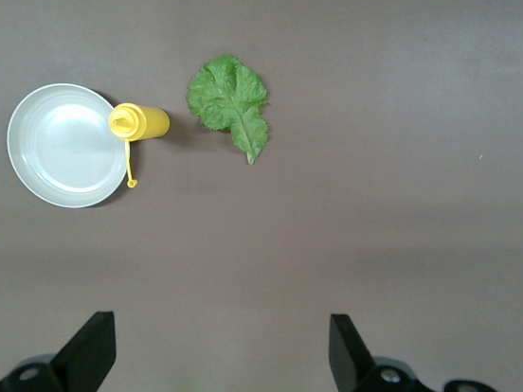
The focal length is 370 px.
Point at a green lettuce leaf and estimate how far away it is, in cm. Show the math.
Location: (226, 95)
Endpoints: (198, 72), (266, 129)
Apparent size = √((266 − 198)² + (129 − 72)²) = 89 px
Physical size ≈ 14.1 cm
Depth = focal length × physical size ÷ apparent size = 370 × 14.1 ÷ 89 = 58.6 cm
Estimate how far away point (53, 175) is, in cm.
62.3
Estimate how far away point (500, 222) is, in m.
0.61
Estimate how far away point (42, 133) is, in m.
0.61
